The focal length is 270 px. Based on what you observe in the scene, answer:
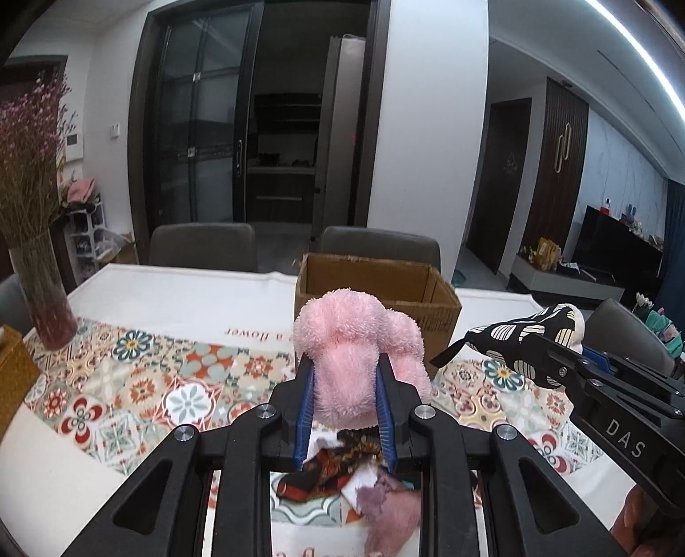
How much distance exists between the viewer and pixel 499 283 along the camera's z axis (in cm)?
261.1

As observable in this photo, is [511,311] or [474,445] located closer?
[474,445]

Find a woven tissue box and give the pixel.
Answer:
[8,380]

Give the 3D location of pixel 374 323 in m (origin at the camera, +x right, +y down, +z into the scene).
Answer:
(0.014, 0.019, 0.116)

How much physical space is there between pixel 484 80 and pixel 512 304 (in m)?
1.294

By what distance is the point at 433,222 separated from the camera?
149.1cm

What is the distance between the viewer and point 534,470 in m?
0.044

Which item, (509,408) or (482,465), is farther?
(509,408)

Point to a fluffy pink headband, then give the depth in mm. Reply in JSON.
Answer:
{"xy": [354, 345], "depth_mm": 108}

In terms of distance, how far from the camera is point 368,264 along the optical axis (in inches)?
18.77

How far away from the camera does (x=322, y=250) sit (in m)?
0.782

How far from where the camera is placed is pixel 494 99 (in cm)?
258.6

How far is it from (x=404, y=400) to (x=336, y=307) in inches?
1.80

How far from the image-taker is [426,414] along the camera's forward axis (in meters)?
0.072

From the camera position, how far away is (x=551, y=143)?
1809mm

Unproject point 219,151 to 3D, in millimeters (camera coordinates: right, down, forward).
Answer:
(-732, -765, 1389)

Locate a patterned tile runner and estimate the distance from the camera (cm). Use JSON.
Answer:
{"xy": [138, 380], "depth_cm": 34.0}

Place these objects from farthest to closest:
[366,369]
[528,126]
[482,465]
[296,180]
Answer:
[296,180] → [528,126] → [366,369] → [482,465]

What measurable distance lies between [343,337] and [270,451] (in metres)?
0.054

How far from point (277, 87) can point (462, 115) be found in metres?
2.631
